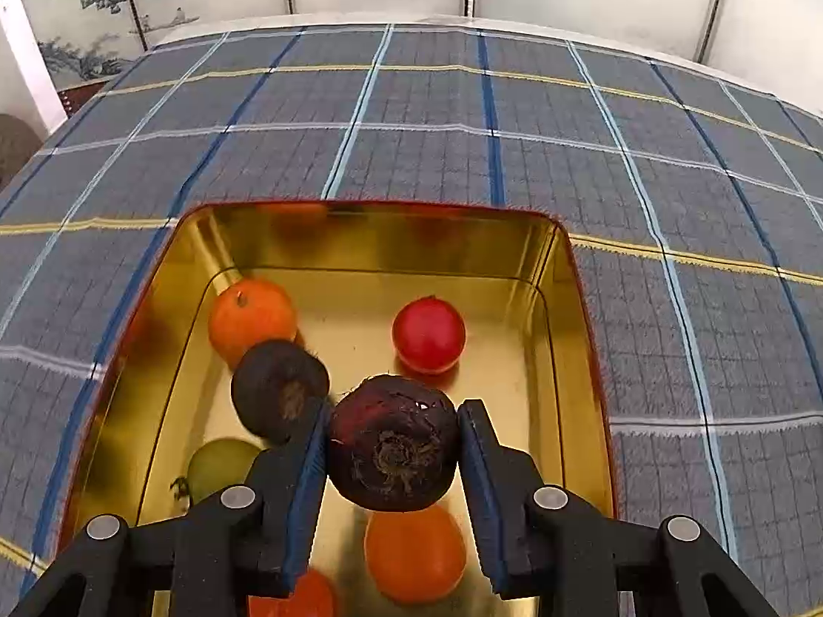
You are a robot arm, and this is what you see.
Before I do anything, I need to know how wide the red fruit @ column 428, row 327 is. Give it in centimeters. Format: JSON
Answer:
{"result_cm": 3.0}
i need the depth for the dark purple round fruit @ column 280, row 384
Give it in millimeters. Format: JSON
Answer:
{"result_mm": 163}
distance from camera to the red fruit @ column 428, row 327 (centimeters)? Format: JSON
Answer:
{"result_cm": 18.2}
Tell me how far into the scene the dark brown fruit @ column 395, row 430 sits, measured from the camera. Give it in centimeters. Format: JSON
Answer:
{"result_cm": 10.2}
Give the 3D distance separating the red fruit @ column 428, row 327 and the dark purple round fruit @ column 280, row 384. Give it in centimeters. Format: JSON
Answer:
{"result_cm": 6.2}
